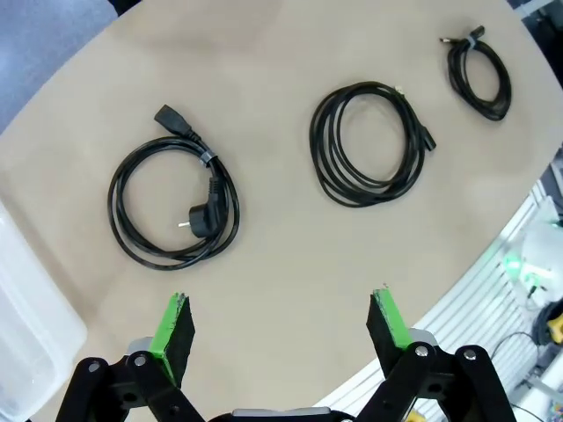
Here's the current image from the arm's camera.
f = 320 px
What's nearer the camera in this picture, the surface at (x=299, y=258) or the surface at (x=359, y=390)? Answer: the surface at (x=299, y=258)
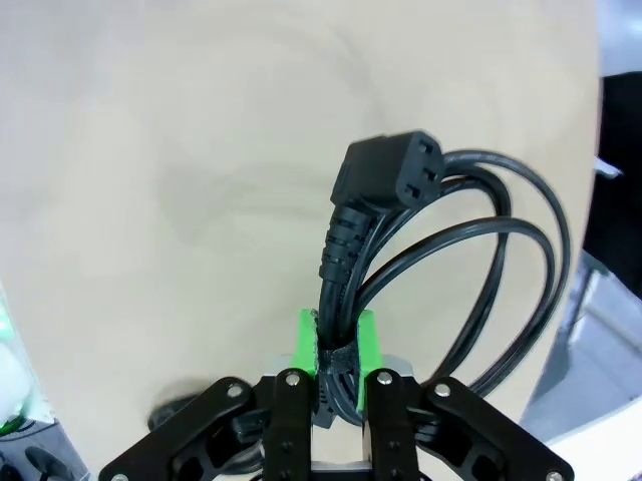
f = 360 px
What's nearer the camera in this picture, the surface at (x=145, y=306) or the surface at (x=138, y=26)? Answer: the surface at (x=138, y=26)
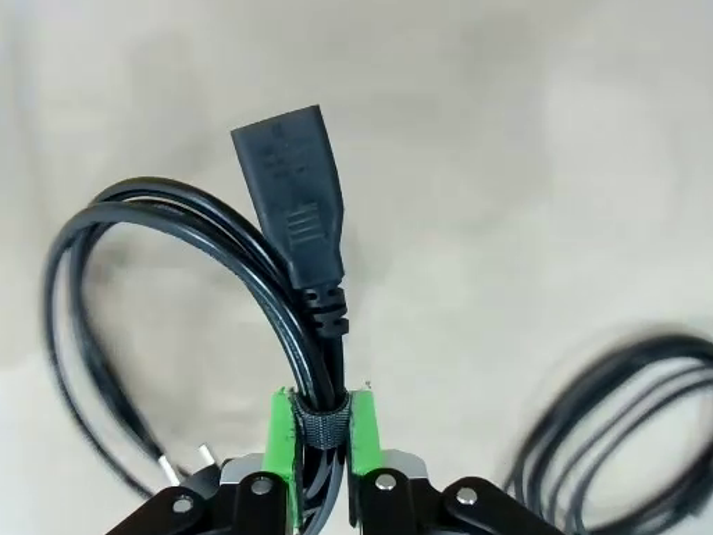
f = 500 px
What's nearer the camera in this picture, the surface at (x=50, y=384) or the surface at (x=560, y=100)? Answer: the surface at (x=560, y=100)
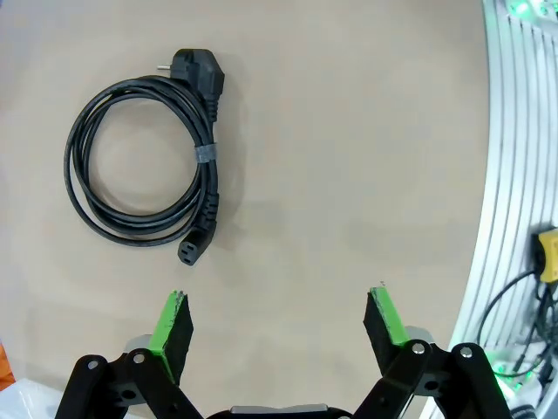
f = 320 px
What's nearer the camera in this picture, the surface at (x=547, y=209) or the surface at (x=149, y=71)? Answer: the surface at (x=149, y=71)
